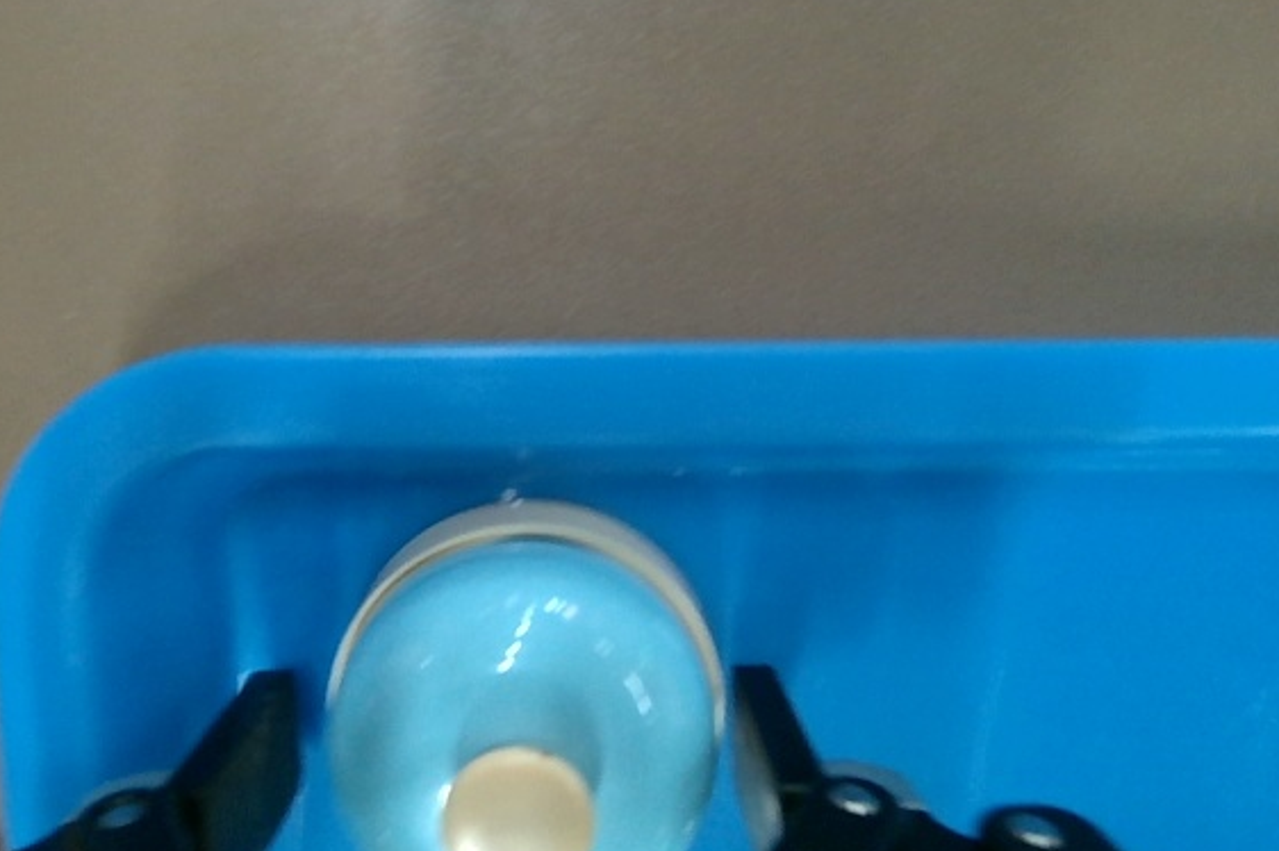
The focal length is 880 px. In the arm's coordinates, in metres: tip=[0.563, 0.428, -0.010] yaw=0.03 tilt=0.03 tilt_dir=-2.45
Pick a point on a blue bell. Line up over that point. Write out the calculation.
Blue bell: at (522, 722)
Spot straight below the gripper: (513, 695)
Offset right in the picture ≈ 0.006 m
Offset up in the picture ≈ 0.020 m (as if seen from straight overhead; perspective puts the point's pixel below the landing spot)
Picture right, in the arm's axes = (cos(yaw), sin(yaw)) = (cos(0.03), sin(0.03)) = (1.000, 0.030)
Picture up, in the arm's axes = (-sin(yaw), cos(yaw)) = (-0.030, 1.000)
Move = offset right × picture right + offset up × picture up = 0.006 × (1.000, 0.030) + 0.020 × (-0.030, 1.000) = (0.005, 0.020) m
New position = tip + move = (0.563, 0.428) + (0.005, 0.020) = (0.568, 0.448) m
Distance to move = √(0.005² + 0.020²) = 0.021 m
Lined up to begin with (within 0.02 m)? 0.021 ≥ 0.02, so no
